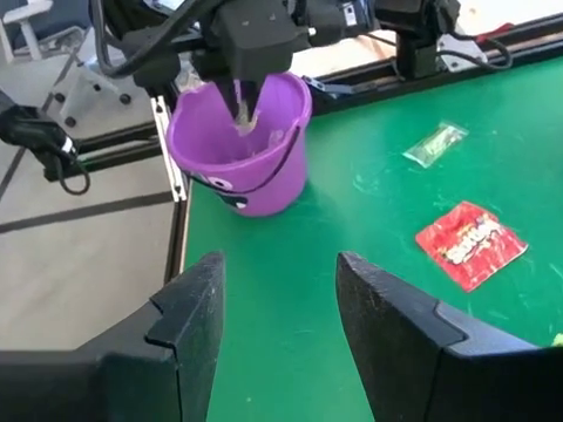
Can you tell how far the surface at (517, 226) is from the camera?

around 41.1 cm

How far is the surface at (73, 232) to the surface at (517, 226)?

around 191.2 cm

How far back from the lens is the surface at (486, 356)?

around 5.3 cm

So how far away from us is the surface at (479, 258) in this picture?

around 39.4 cm

What's the camera depth reading for the surface at (323, 334)?

around 39.0 cm

Please estimate how far the surface at (504, 196) lies from the surface at (479, 258).

around 8.9 cm

